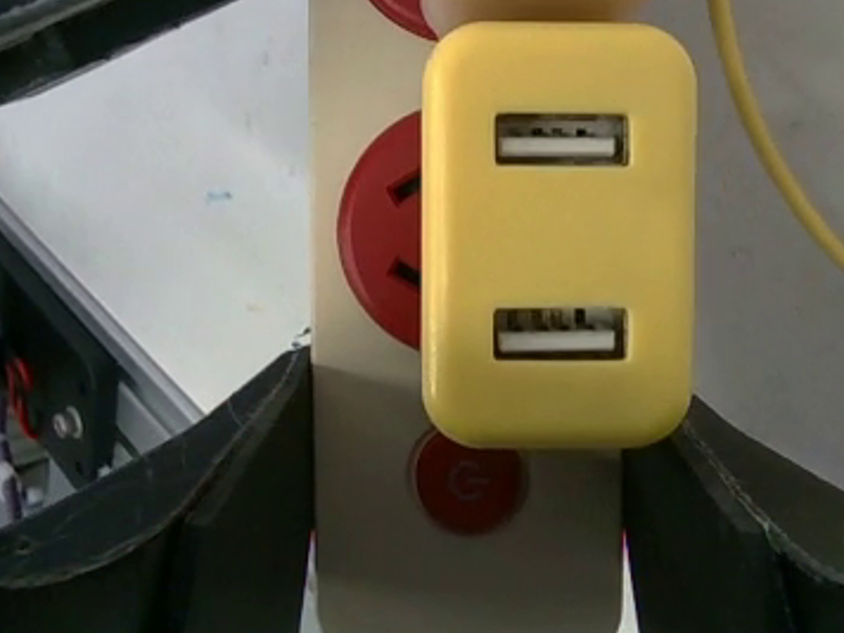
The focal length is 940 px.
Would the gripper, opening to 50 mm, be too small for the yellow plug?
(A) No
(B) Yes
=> (A) No
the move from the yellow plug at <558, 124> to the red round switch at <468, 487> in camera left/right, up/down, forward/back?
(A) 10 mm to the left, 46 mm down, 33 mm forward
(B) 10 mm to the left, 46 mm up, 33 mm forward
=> (A) 10 mm to the left, 46 mm down, 33 mm forward
